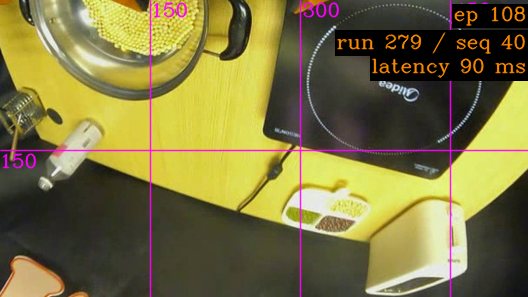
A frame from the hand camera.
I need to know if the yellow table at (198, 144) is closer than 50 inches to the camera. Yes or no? yes
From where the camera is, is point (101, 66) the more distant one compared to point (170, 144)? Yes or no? no
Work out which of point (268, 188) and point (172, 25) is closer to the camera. point (172, 25)
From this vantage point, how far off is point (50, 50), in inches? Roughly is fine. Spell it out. eleven inches
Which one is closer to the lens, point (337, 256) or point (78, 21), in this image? point (78, 21)
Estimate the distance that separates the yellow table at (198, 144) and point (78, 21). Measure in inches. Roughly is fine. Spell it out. twelve inches
